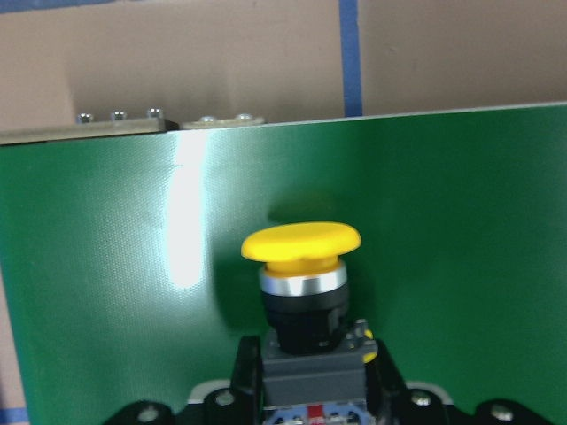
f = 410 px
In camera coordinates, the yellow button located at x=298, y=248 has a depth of 137 millimetres.
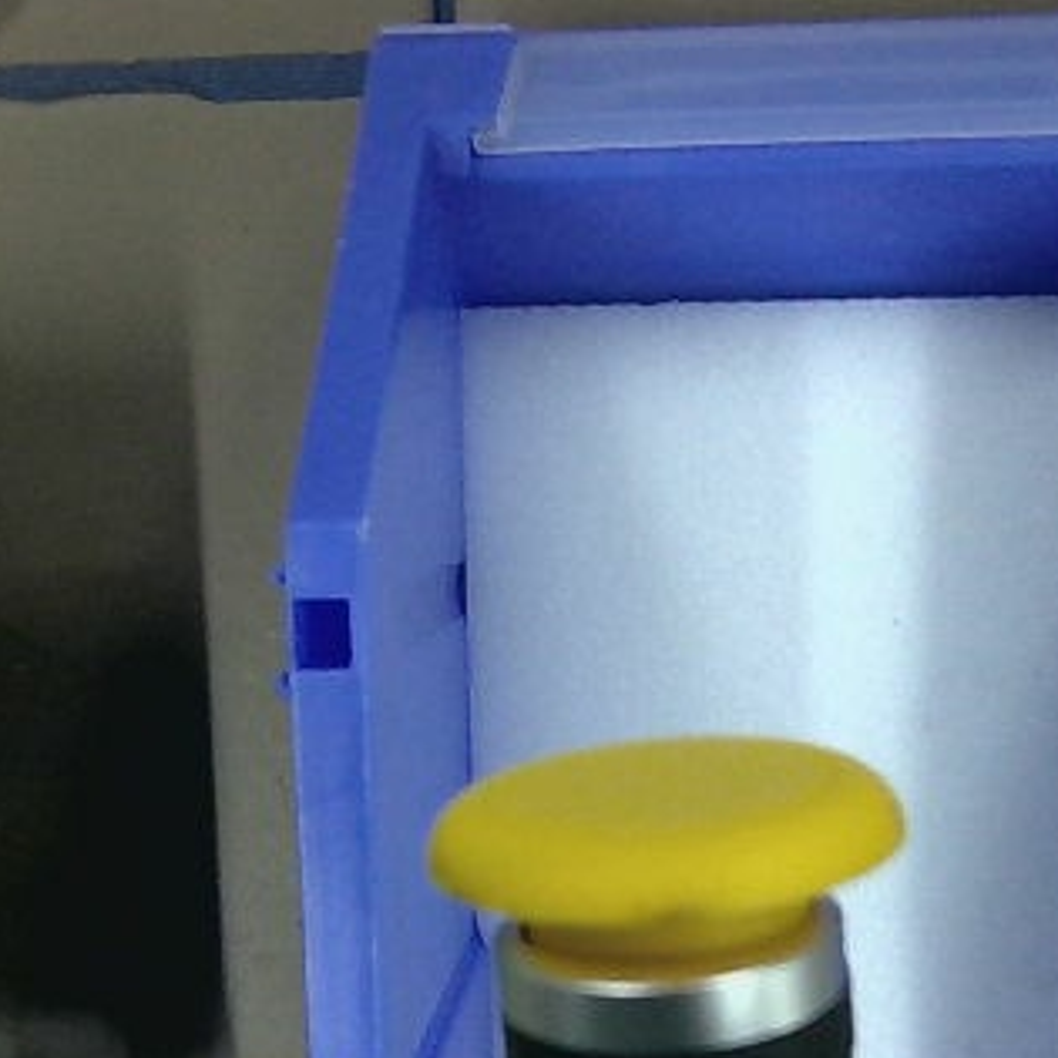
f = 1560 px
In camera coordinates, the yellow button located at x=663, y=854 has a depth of 124 millimetres.
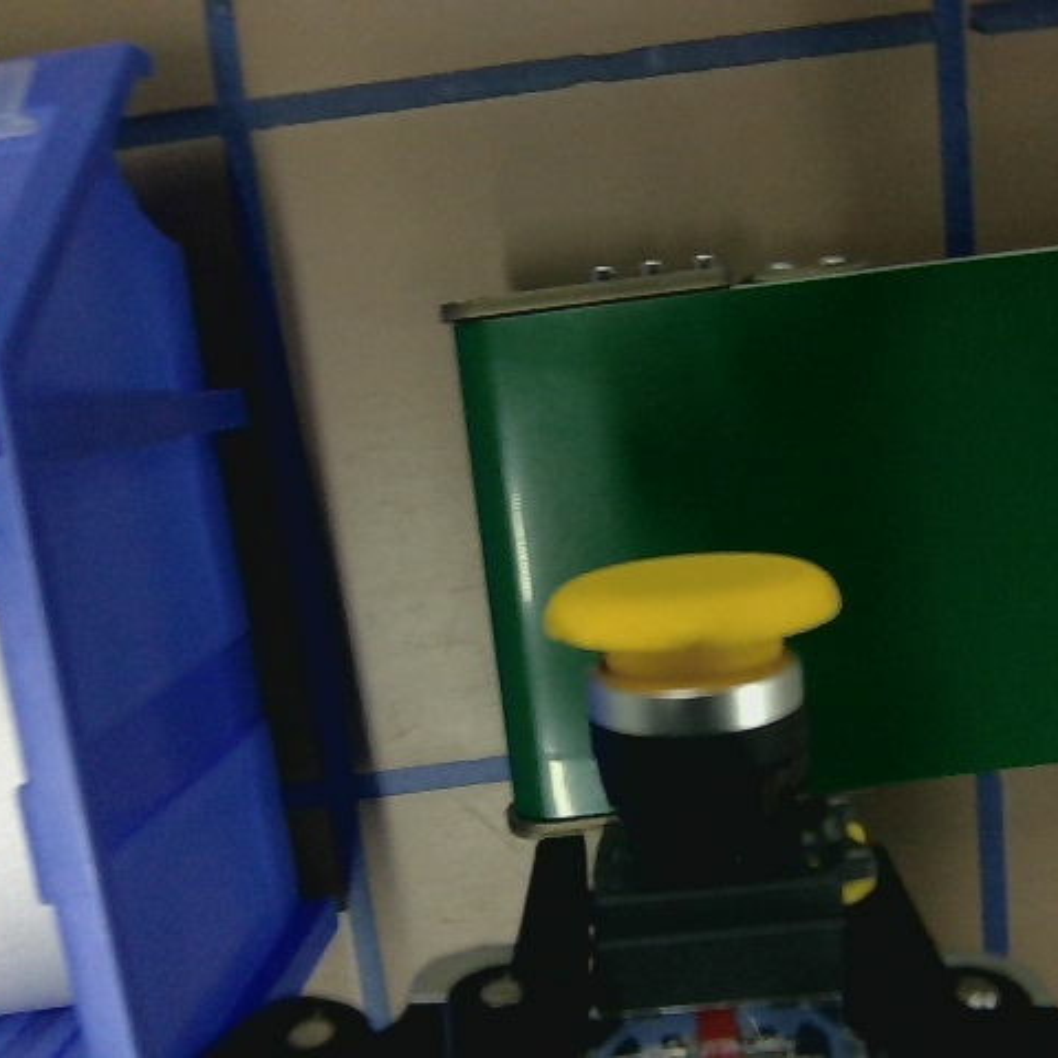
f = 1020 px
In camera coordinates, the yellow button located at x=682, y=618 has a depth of 143 millimetres.
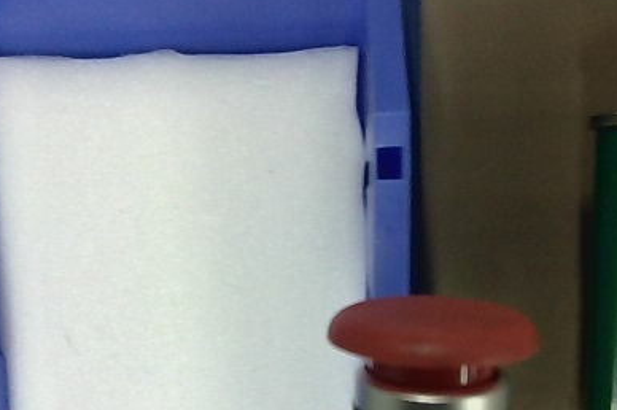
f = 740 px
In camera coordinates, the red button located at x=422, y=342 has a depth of 133 millimetres.
